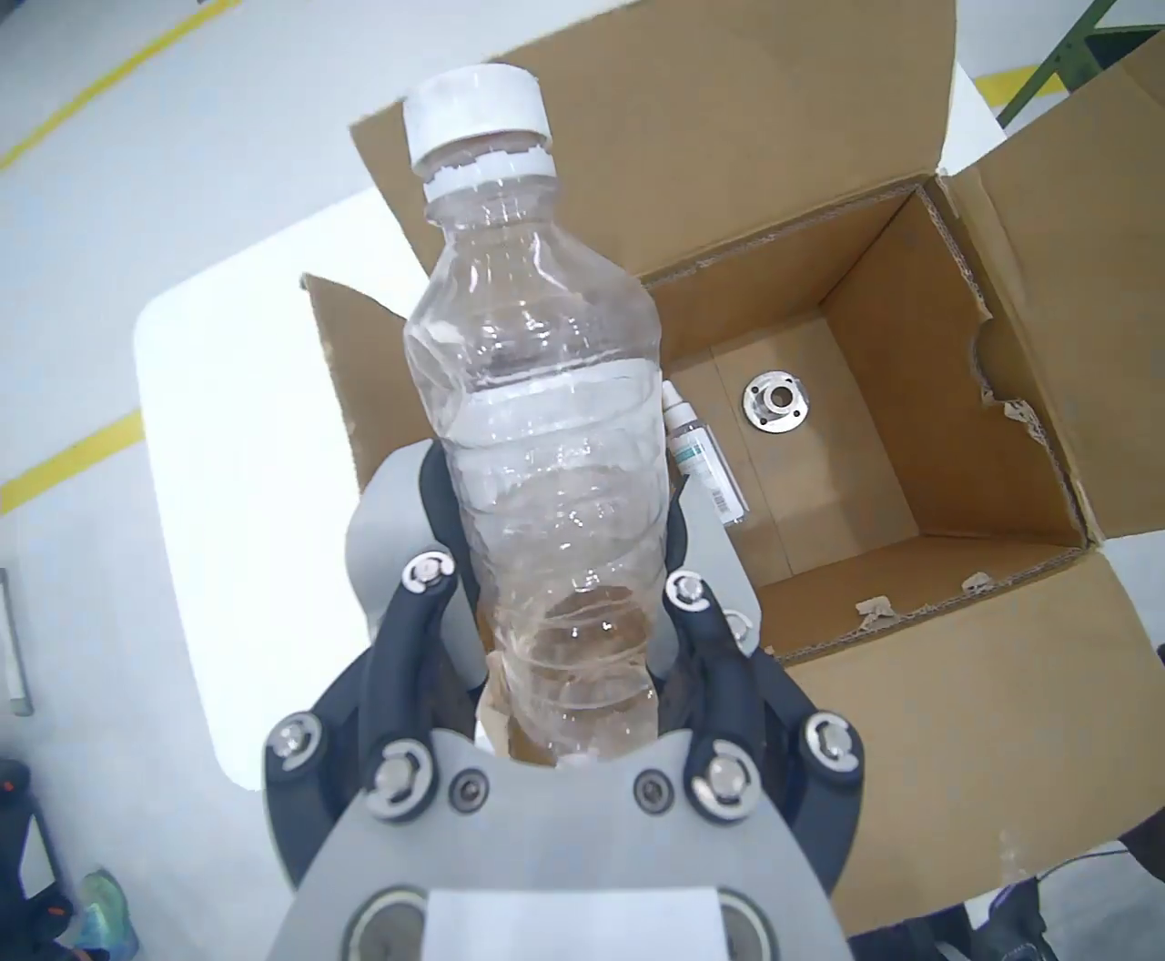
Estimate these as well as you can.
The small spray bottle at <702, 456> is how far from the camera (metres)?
The depth is 0.382 metres.

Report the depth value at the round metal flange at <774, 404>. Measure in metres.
I'd say 0.391 metres.

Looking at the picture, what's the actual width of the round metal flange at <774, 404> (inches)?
Looks like 2.3 inches.

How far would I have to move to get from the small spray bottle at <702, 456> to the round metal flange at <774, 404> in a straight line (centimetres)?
roughly 8.5 centimetres

